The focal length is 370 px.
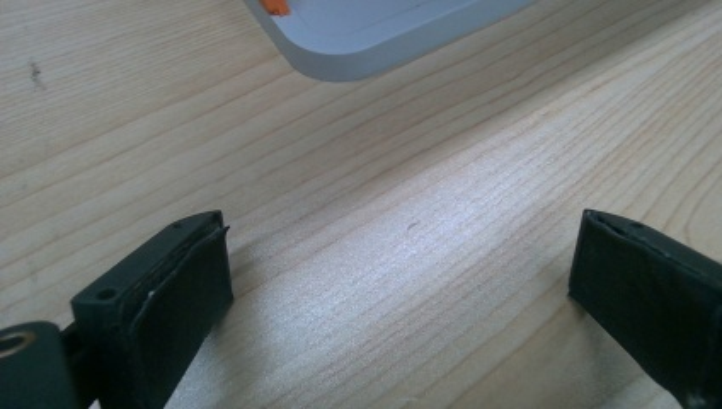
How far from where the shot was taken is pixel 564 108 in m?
0.125

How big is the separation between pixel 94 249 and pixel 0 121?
64 millimetres

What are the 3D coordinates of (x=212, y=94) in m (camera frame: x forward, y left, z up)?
(0.128, 0.052, 0.038)

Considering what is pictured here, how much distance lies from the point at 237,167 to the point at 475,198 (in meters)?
0.073

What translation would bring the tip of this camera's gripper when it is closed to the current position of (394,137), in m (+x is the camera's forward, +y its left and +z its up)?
(0.007, -0.001, 0.029)

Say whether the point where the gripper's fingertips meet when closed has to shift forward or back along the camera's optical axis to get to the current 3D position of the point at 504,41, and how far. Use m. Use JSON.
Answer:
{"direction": "forward", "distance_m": 0.026}

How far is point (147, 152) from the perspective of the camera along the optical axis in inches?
4.63

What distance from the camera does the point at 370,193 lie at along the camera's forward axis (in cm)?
11.1

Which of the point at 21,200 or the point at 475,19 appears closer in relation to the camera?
the point at 21,200

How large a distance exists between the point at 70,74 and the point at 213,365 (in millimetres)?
119

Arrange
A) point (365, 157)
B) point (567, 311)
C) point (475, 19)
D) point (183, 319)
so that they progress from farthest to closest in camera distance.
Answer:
1. point (475, 19)
2. point (365, 157)
3. point (567, 311)
4. point (183, 319)

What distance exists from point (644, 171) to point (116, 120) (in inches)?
6.76

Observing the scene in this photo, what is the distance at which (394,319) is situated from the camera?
0.311 feet

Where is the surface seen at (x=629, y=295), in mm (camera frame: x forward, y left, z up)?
(70, -51, -17)

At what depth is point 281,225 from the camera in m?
0.106

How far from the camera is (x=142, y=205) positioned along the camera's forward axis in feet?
0.359

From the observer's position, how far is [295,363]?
0.090m

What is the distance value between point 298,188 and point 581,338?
0.282ft

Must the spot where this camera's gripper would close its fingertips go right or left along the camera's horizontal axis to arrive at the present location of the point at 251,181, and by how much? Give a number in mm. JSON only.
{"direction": "left", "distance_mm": 43}

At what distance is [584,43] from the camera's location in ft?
0.456

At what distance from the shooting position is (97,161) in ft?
0.382

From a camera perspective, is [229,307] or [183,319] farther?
[229,307]

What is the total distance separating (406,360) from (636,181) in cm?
8.9

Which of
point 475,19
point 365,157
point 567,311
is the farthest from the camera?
point 475,19

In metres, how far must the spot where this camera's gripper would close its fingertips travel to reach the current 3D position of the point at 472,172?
0.030

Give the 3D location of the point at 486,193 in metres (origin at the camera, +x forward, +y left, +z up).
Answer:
(0.111, -0.037, 0.003)
